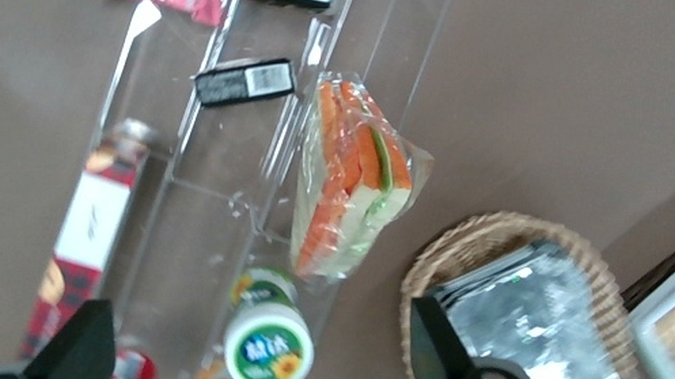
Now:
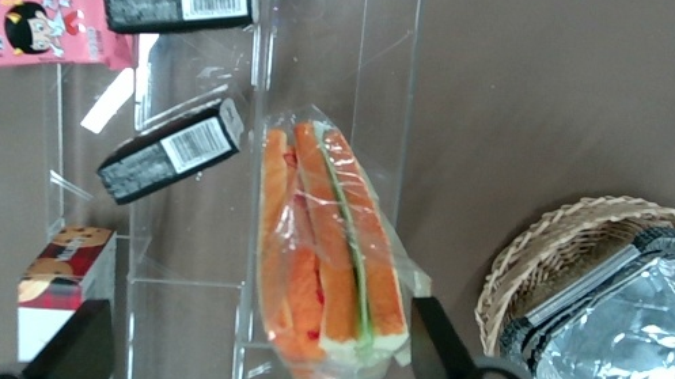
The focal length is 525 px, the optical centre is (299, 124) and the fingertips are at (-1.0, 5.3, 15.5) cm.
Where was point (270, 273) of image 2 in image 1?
[329, 151]
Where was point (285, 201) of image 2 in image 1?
[336, 120]
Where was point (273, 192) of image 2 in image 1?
[328, 113]
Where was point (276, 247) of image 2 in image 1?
[332, 139]
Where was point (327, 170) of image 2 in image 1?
[363, 109]
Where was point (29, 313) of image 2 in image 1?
[91, 181]
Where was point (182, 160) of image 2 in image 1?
[255, 87]
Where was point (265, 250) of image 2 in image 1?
[324, 140]
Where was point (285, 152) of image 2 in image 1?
[333, 96]
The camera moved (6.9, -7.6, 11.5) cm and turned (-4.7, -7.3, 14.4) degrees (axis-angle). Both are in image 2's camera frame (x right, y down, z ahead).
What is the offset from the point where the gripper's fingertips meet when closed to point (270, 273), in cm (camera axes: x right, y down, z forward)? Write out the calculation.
Same point in image 1: (329, 151)
Lens distortion: small
Without the rotation = (329, 151) rotated by (4.7, 7.3, -14.4) degrees = (397, 91)
Parallax in y = 91 - 273 = -182 px
Pixels from centre = 91 - 124 = -33 px
Depth = (focal length * move down - pixels from centre * move ahead) / parallax = (525 * (-7.6) - (-33) * 11.5) / (-182) = (-3990 - (-379.5)) / (-182) = -3610.5 / (-182) = 19.8 cm
Right of the camera = (x - centre x) * depth / focal length = (270 - 299) * 19.8 / 525 = -1.1 cm
Down from the camera = (y - centre y) * depth / focal length = (273 - 124) * 19.8 / 525 = 5.6 cm
Offset = (right, down, depth) - fingertips = (-1.1, 5.6, 19.8) - (-1.0, 5.3, 15.5) = (-0.1, 0.3, 4.3) cm
If I closed now, would that point be between the fingertips? no
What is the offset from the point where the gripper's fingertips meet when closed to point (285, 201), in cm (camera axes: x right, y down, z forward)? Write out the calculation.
Same point in image 1: (336, 120)
Lens distortion: small
Without the rotation = (336, 120) rotated by (4.7, 7.3, -14.4) degrees = (396, 59)
Parallax in y = 59 - 201 = -142 px
Pixels from centre = 59 - 124 = -65 px
Depth = (focal length * move down - pixels from centre * move ahead) / parallax = (525 * (-7.6) - (-65) * 11.5) / (-142) = (-3990 - (-747.5)) / (-142) = -3242.5 / (-142) = 22.8 cm
Right of the camera = (x - centre x) * depth / focal length = (285 - 299) * 22.8 / 525 = -0.6 cm
Down from the camera = (y - centre y) * depth / focal length = (201 - 124) * 22.8 / 525 = 3.3 cm
Offset = (right, down, depth) - fingertips = (-0.6, 3.3, 22.8) - (-1.0, 5.3, 15.5) = (0.4, -2.0, 7.3) cm
If I closed now, would that point be between the fingertips? no
